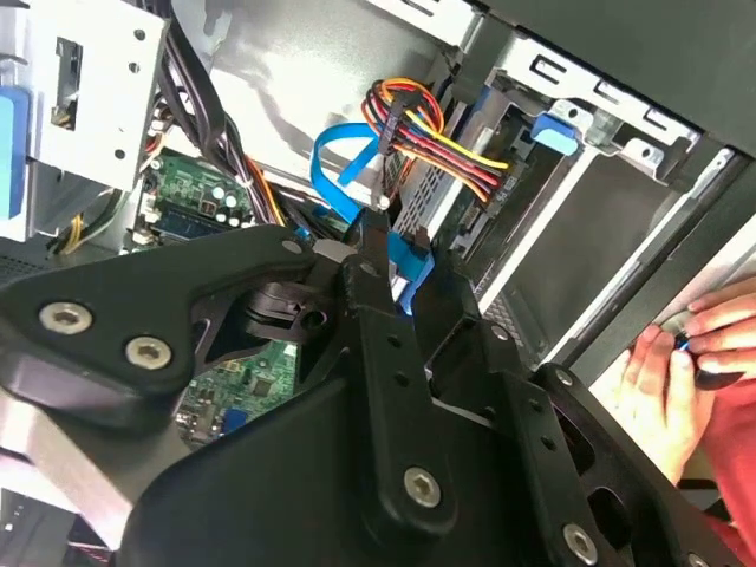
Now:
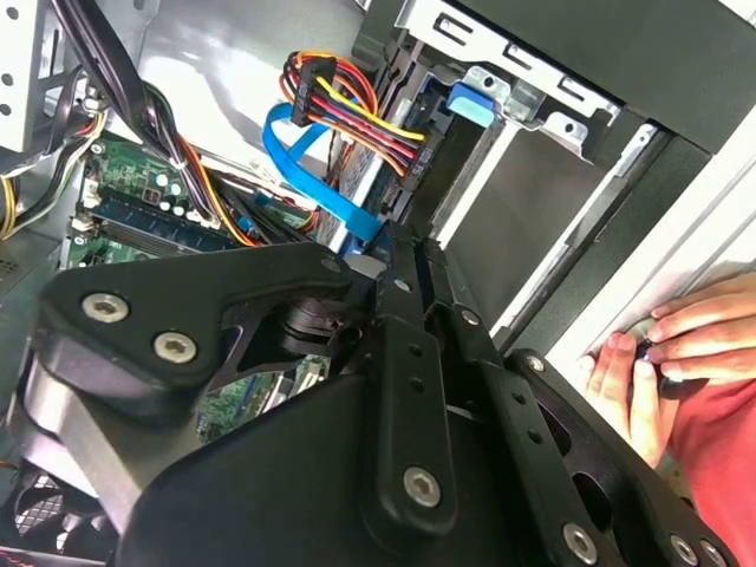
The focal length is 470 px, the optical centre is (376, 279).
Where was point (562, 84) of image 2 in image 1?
[647, 116]
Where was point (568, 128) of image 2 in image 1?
[645, 153]
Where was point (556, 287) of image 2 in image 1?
[627, 301]
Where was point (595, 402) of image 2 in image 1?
[630, 397]
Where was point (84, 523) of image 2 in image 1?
hidden
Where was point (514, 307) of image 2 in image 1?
[582, 321]
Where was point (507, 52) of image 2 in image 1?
[597, 88]
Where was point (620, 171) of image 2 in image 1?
[695, 193]
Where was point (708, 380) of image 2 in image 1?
[743, 374]
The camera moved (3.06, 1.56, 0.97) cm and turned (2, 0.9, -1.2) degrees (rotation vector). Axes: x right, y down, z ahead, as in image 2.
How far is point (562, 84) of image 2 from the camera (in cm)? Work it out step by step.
In image 1: (647, 116)
Lens distortion: small
Without the rotation = (647, 116) rotated by (-2, -0.9, 1.2) degrees = (637, 141)
Shift in x = 637 - 562 = 75 px
Pixels from centre = 637 - 376 = 261 px
Depth = (focal length * move right - pixels from centre * move ahead) / shift = (470 * 3.06 - 261 * 0.97) / 75 = (1438.2 - 253.17) / 75 = 1185.03 / 75 = 15.8 cm
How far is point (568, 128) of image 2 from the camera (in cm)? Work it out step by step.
In image 1: (645, 153)
Lens distortion: small
Without the rotation = (645, 153) rotated by (-2, -0.9, 1.2) degrees = (635, 177)
Shift in x = 635 - 568 = 67 px
Pixels from centre = 635 - 376 = 259 px
Depth = (focal length * move right - pixels from centre * move ahead) / shift = (470 * 3.06 - 259 * 0.97) / 67 = (1438.2 - 251.23) / 67 = 1186.97 / 67 = 17.7 cm
